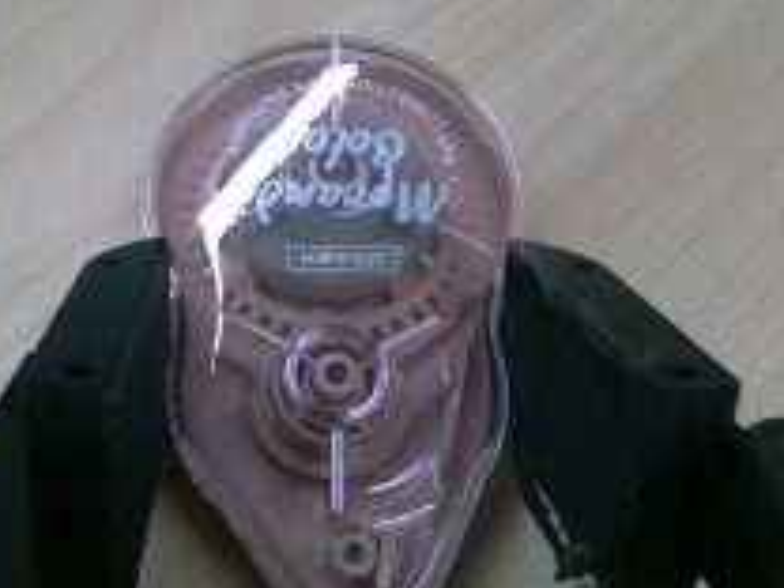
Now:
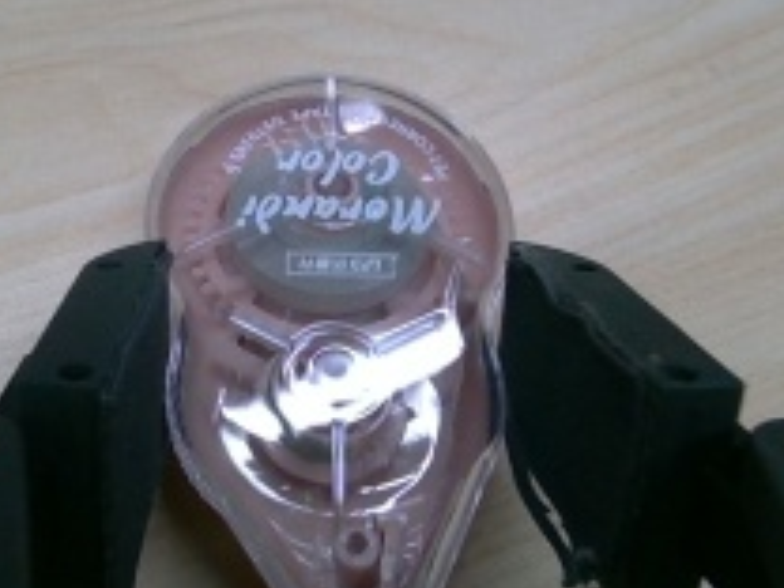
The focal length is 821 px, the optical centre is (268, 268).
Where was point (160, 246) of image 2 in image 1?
on the gripper
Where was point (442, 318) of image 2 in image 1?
moved
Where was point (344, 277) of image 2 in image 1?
moved
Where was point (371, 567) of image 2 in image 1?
moved
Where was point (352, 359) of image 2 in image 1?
moved
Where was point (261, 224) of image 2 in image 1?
moved
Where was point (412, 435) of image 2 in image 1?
moved
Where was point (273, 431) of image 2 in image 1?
moved
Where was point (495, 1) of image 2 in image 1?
out of view
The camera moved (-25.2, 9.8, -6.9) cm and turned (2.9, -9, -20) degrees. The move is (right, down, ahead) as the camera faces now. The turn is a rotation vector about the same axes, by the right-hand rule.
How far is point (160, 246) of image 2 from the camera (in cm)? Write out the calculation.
Match in image 1: it moves with the camera, so can't triangulate
Depth ~ 9.8 cm
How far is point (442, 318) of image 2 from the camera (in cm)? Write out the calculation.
Match in image 1: it moved, so can't triangulate
Depth ~ 9.5 cm
